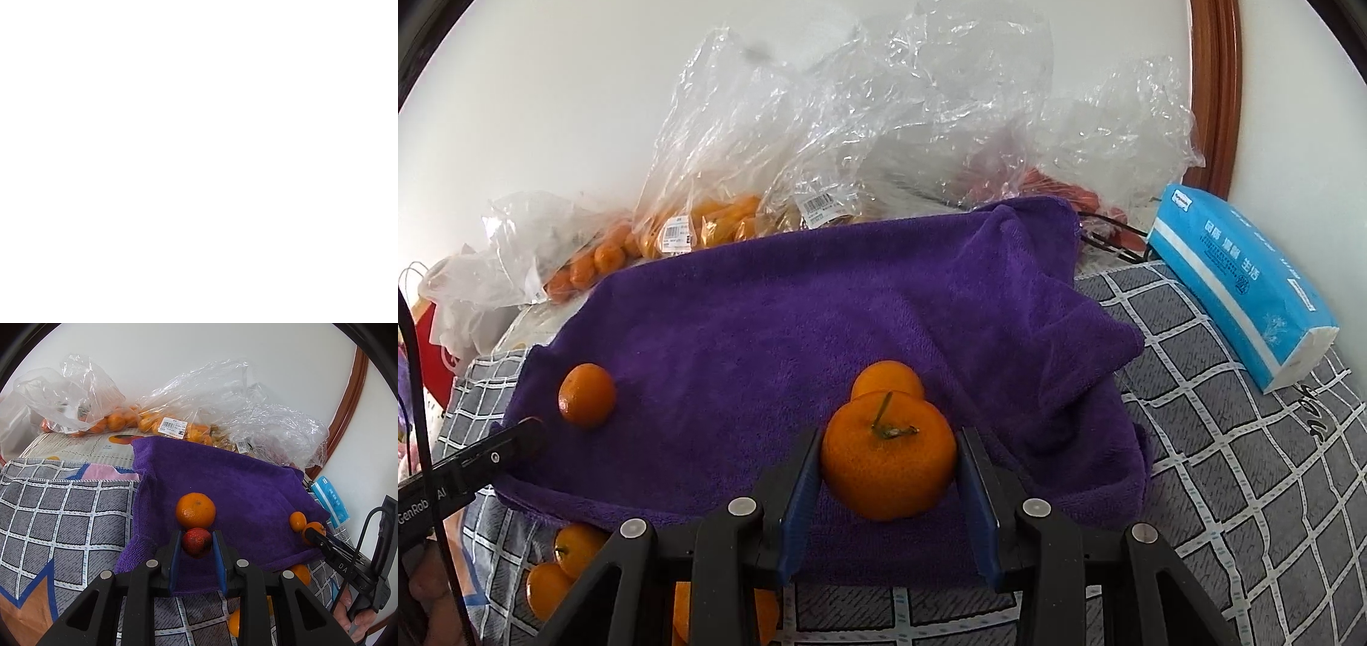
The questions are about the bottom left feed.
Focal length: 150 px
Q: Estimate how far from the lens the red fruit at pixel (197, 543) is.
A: ~11.1 cm
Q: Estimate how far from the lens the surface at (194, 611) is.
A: ~10.3 cm
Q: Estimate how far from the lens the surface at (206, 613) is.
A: ~10.5 cm
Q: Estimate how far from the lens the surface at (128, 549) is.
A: ~9.0 cm
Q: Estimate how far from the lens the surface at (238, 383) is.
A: ~26.3 cm
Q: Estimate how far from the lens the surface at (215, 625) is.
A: ~9.8 cm
